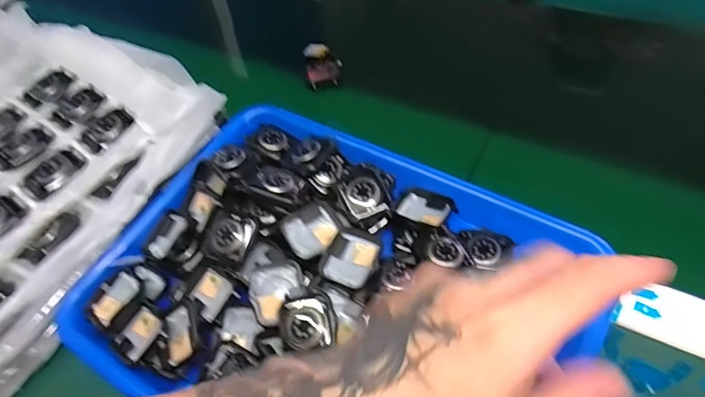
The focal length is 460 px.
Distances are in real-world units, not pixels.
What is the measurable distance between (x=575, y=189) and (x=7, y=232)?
99.8cm

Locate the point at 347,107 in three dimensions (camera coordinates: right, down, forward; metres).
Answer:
(-0.013, -0.218, 1.098)

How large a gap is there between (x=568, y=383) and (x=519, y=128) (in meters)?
0.95

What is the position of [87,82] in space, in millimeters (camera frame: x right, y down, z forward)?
(-247, -108, 423)

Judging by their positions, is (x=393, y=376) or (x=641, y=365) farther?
(x=641, y=365)

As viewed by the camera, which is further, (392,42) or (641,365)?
(392,42)

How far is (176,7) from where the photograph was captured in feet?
2.77

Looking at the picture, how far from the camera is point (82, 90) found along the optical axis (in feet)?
1.37

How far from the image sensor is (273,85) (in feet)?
3.30

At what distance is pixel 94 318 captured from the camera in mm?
328

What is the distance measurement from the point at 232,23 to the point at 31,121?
22.94 inches

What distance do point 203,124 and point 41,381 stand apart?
230 millimetres

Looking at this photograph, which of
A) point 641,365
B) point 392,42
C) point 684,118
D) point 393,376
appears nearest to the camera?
point 393,376

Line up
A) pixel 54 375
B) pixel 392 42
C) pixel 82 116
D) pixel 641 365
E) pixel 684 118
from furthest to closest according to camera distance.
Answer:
pixel 392 42
pixel 684 118
pixel 82 116
pixel 54 375
pixel 641 365

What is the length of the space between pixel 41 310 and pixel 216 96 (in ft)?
0.70

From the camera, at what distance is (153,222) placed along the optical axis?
0.36m

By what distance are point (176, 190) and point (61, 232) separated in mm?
89

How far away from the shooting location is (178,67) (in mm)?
412

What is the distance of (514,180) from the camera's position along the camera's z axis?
1.07m

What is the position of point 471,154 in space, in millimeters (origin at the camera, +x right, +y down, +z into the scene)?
(287, -106, 1104)

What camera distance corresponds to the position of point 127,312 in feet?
1.07

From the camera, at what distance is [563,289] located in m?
0.16

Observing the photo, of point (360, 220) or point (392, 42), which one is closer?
point (360, 220)
